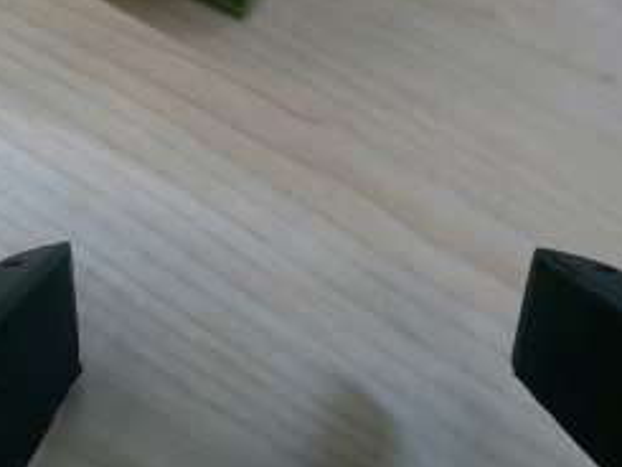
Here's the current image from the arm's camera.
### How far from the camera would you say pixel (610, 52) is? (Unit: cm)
22.8 cm from the camera.

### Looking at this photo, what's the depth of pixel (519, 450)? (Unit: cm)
Around 12.5 cm.

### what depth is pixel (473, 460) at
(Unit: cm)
Depth: 12.0 cm.

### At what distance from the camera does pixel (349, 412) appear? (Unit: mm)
The depth is 115 mm.

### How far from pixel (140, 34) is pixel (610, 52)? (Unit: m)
They're about 0.179 m apart.

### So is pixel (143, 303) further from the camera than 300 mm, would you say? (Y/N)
N

